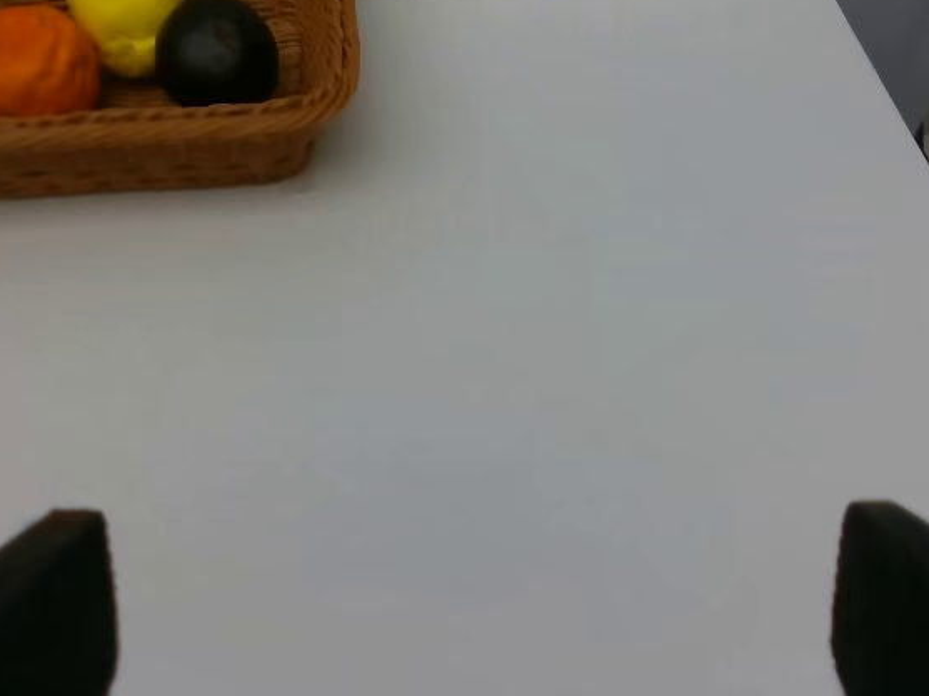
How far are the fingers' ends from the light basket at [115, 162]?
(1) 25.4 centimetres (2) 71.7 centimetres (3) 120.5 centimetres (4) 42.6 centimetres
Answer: (4) 42.6 centimetres
